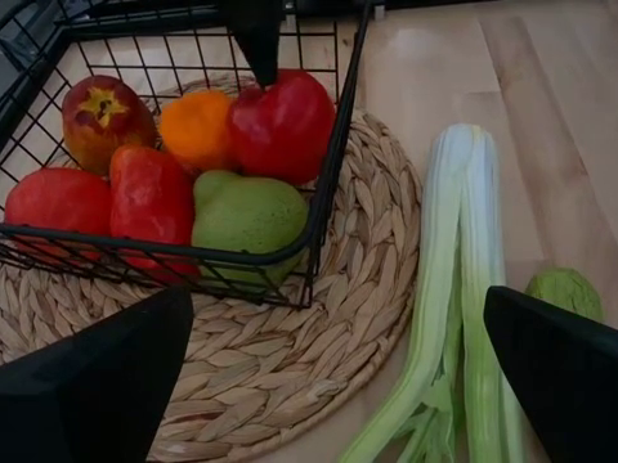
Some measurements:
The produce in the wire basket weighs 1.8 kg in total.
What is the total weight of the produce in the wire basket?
The produce weighs 1.8 kg in total.
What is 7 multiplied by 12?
It is 84.
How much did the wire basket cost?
The photo can't tell me what the basket cost.
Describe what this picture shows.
A black wire basket of colourful fruit and vegetables sits on a round woven mat on a wooden surface, with a long green and white vegetable lying beside it and dark gripper fingers at the edges.
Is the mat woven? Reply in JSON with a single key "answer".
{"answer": "yes"}
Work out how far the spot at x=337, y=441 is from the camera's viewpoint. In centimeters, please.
Depth: 24.6 cm.
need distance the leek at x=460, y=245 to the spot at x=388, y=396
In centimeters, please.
Roughly 10.9 cm.
